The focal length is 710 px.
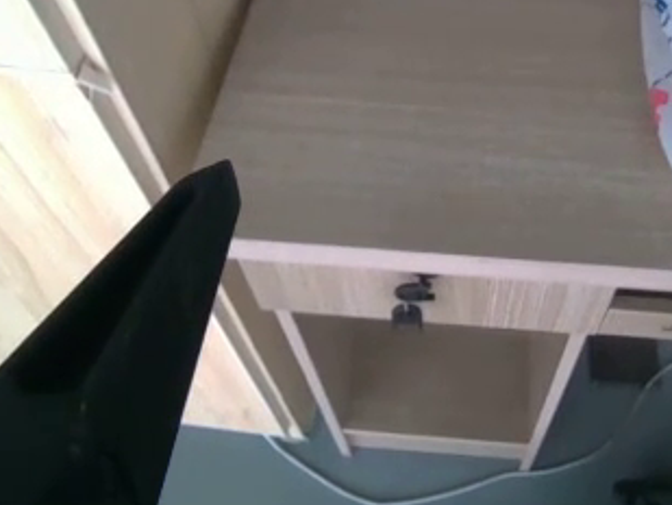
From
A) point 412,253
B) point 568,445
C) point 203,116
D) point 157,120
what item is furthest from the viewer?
point 568,445

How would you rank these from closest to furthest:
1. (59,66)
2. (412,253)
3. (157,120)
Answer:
(59,66) < (412,253) < (157,120)

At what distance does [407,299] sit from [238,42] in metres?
0.251

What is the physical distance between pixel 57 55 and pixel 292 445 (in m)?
0.807

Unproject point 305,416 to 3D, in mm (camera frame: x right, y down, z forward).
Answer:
(-43, 235, 1079)

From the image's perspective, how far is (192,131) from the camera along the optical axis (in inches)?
22.65

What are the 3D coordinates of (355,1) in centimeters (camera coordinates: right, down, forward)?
(1.5, -21.1, 61.1)

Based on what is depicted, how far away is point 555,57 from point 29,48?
36.8cm

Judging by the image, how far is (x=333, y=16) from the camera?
0.603 meters

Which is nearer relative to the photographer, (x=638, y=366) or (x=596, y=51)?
(x=596, y=51)

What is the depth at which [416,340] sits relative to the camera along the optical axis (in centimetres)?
106.7

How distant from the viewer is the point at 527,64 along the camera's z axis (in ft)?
1.829

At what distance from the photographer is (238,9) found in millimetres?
626

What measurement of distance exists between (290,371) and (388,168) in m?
0.491

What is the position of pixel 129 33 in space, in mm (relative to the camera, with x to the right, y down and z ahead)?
(-129, -137, 474)

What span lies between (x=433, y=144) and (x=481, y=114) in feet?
0.151

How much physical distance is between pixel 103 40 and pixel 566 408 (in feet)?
2.937

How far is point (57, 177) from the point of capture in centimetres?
54.6

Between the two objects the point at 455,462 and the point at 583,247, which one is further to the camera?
the point at 455,462

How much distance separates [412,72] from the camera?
0.562 metres

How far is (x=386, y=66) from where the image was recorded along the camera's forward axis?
569 mm

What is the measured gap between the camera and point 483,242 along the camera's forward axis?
1.560 ft

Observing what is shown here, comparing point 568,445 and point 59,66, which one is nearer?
point 59,66
